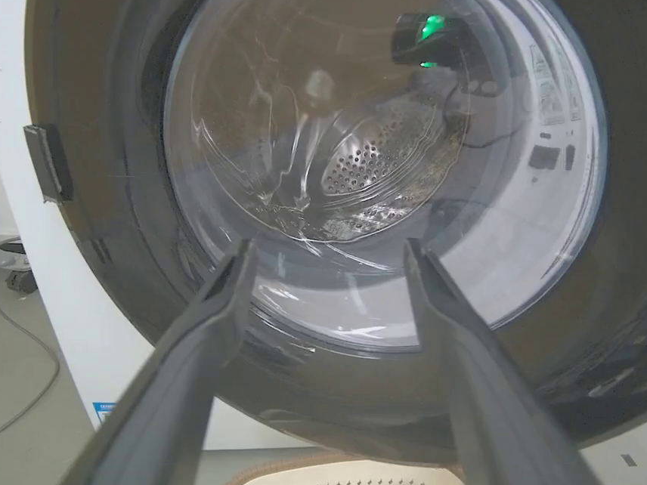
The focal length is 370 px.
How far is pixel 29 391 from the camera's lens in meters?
0.654

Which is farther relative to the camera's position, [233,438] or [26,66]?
[233,438]

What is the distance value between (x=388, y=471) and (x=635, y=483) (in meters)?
0.449

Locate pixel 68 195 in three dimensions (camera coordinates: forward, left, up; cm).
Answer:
(29.7, 20.4, 3.8)

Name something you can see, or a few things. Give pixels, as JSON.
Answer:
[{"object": "drum", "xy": [378, 155]}]

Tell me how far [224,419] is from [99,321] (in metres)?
0.212

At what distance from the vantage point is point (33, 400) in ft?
2.106

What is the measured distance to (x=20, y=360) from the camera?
0.711m

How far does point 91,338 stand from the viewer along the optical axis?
1.392 ft

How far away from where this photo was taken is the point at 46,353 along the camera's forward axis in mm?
727

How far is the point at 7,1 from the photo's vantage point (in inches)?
10.07

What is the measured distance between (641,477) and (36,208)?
0.906 metres

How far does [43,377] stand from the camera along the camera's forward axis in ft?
2.232

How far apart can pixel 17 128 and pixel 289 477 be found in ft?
1.414

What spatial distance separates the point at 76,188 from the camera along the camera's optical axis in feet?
0.971

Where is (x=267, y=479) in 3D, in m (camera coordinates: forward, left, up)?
(0.412, 0.061, -0.259)
